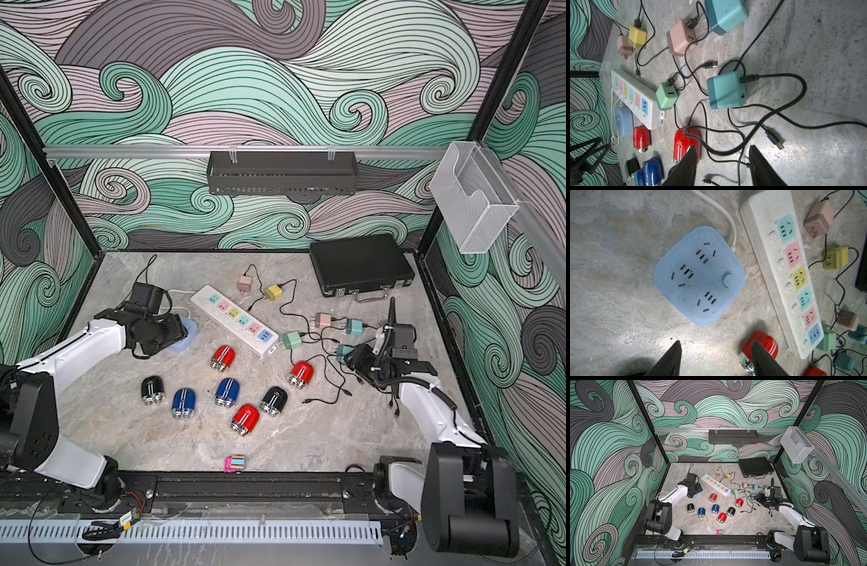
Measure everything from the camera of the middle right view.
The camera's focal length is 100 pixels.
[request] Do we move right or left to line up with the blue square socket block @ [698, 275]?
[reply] Left for the blue square socket block @ [698, 275].
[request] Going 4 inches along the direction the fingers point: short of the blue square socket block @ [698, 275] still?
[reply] no
